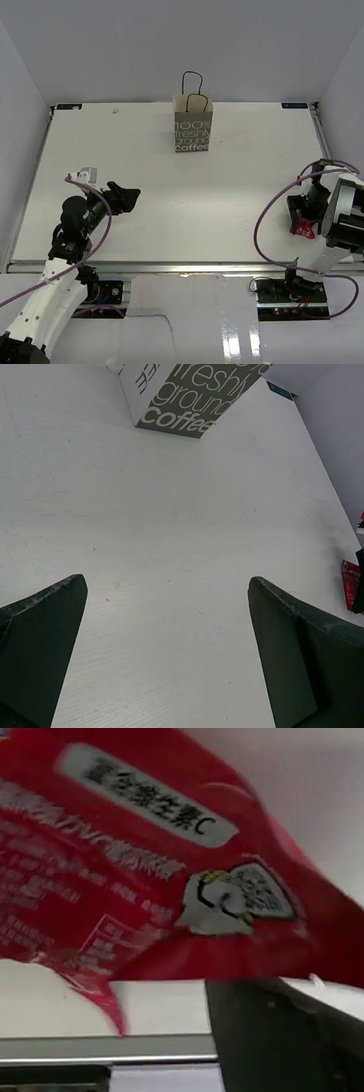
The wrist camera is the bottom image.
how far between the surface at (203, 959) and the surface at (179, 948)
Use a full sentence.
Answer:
A straight line from the surface at (203, 959) to the surface at (179, 948) would be 0.5 centimeters long.
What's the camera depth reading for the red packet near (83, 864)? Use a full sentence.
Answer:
From the lens, the red packet near (83, 864) is about 9.4 centimeters away.
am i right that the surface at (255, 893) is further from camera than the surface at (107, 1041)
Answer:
No.
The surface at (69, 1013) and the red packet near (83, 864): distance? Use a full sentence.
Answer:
The red packet near (83, 864) lies at a distance from the surface at (69, 1013) of about 12.3 centimeters.
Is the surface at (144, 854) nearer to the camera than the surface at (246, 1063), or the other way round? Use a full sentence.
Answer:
Looking at the surface at (246, 1063) and the surface at (144, 854), the camera sits closer to the surface at (144, 854).
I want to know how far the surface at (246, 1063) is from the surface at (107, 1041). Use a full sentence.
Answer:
distance from the surface at (246, 1063) to the surface at (107, 1041) is roughly 13.2 centimeters
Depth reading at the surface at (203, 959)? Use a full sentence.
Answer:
The camera is separated from the surface at (203, 959) by 10.7 centimeters.
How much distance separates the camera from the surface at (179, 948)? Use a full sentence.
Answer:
The z-distance from the camera to the surface at (179, 948) is 10.7 centimeters.
